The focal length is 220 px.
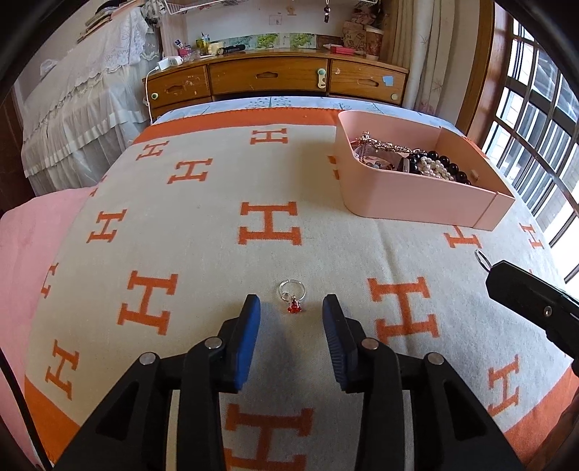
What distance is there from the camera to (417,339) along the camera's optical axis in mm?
113

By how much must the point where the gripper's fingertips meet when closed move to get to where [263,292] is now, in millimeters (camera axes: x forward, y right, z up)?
(5, -15, 6)

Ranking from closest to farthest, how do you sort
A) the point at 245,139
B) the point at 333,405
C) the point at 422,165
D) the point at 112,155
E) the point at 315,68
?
the point at 333,405, the point at 422,165, the point at 245,139, the point at 315,68, the point at 112,155

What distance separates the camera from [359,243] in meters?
0.16

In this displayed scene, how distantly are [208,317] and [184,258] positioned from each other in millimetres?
51

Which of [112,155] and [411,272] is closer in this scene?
[411,272]

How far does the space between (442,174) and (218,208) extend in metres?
0.25

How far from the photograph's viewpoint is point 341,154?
0.636 ft

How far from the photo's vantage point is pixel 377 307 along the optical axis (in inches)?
5.01

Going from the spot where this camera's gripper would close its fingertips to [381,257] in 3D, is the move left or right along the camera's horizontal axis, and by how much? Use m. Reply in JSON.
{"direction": "right", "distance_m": 0.067}

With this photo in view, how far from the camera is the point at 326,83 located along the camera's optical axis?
0.72 meters

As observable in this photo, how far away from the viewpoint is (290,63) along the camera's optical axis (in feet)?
2.18

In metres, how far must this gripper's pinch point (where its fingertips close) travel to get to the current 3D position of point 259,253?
0.04

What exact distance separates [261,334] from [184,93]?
106.4 cm

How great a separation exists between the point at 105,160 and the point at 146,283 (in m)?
1.30

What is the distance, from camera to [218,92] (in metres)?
0.77

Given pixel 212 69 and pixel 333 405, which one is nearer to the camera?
pixel 333 405

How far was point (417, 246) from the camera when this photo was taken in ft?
0.51

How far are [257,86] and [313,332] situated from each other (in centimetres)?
96.6

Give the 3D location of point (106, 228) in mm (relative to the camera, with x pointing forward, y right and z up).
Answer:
(172, -187, 19)

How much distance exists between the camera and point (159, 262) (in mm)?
149

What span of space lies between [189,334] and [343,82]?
0.98 meters

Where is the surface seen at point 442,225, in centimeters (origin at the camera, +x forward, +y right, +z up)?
(16.8, 14.1, 1.9)

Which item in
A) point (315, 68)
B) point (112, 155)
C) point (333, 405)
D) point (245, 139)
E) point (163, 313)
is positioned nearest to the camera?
point (333, 405)

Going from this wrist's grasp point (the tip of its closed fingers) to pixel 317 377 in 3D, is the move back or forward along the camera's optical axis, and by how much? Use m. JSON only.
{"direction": "back", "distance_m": 0.026}

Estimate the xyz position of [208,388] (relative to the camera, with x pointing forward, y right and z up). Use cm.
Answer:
(5.4, -2.4, -4.3)

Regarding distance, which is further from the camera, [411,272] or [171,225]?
[171,225]
